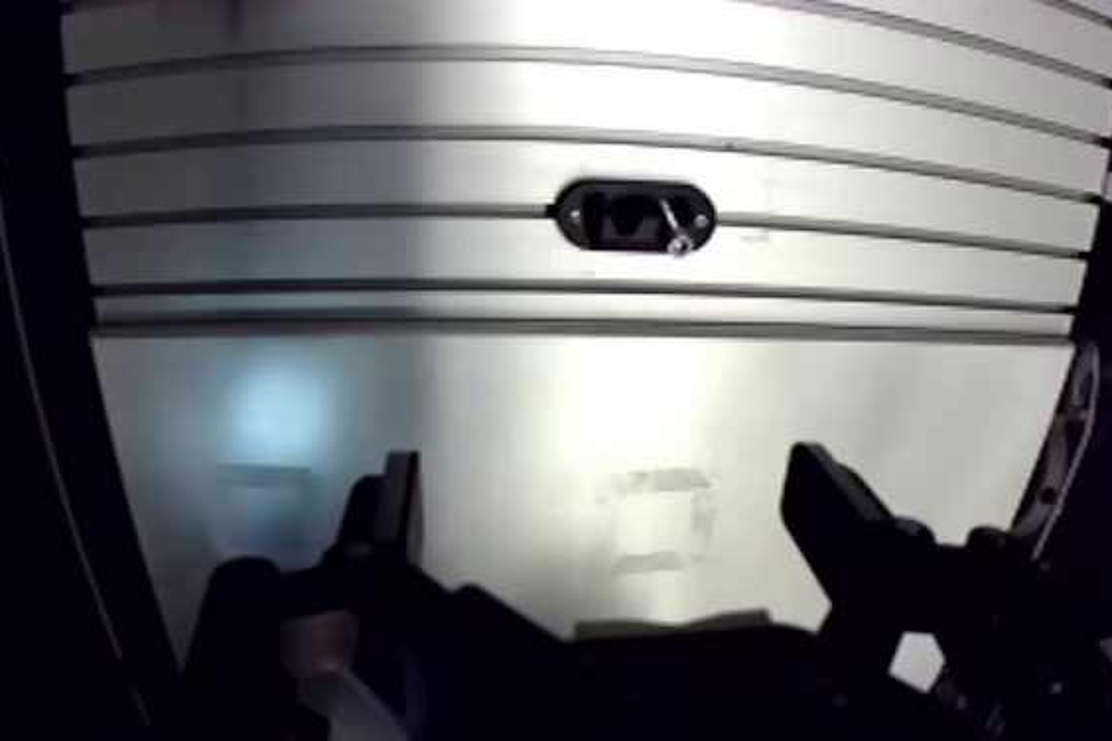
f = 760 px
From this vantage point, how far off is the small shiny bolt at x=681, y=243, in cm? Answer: I'd estimate 46.1 centimeters.
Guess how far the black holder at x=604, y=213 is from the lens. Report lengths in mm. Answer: Close to 456 millimeters.
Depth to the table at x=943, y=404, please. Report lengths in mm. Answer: About 527 millimeters from the camera.
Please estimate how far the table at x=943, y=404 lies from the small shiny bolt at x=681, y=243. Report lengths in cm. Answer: Looks like 28.0 centimeters.
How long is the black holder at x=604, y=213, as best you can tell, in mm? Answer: close to 111 millimeters
